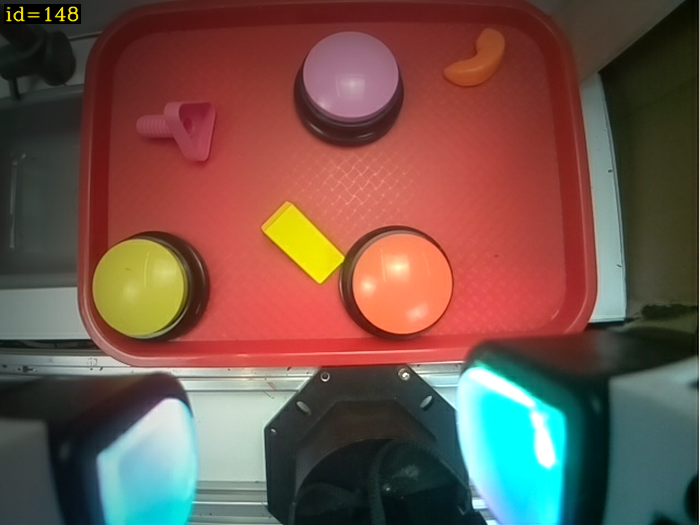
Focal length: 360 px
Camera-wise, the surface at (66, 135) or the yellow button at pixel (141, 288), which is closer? the yellow button at pixel (141, 288)
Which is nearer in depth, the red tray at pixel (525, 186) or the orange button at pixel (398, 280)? the orange button
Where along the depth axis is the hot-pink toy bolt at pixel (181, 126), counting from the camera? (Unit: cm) ~27.4 cm
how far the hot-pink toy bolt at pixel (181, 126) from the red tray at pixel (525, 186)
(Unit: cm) ~28.5 cm
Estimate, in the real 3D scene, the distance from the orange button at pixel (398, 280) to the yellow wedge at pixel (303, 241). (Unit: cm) ~8.3 cm
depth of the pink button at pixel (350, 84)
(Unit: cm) ~26.6 cm
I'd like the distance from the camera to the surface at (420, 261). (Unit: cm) ~25.4 cm
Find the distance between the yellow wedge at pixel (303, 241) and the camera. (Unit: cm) ~28.6 cm
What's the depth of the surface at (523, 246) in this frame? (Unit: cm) ~29.8 cm
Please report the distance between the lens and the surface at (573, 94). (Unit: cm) ~28.8 cm
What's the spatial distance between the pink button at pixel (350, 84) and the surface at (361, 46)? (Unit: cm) ~3.1 cm
